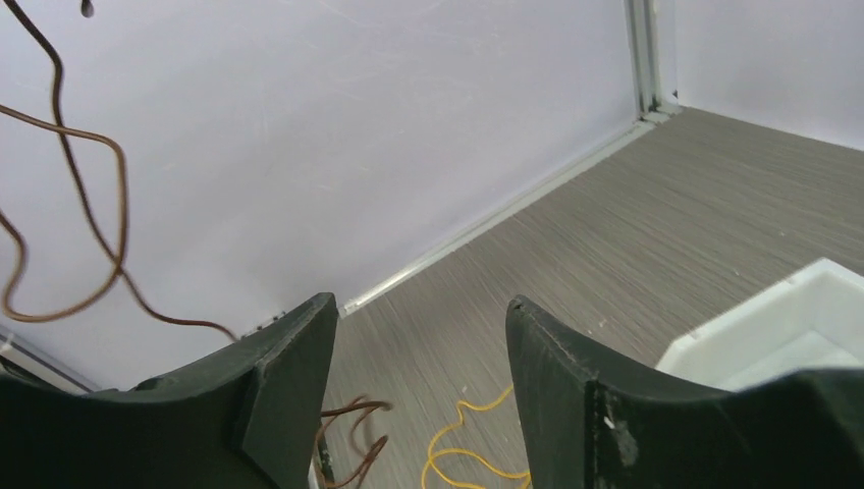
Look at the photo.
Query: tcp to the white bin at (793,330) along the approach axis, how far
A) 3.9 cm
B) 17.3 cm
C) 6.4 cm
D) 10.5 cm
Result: D) 10.5 cm
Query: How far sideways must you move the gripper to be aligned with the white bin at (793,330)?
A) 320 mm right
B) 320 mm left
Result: A) 320 mm right
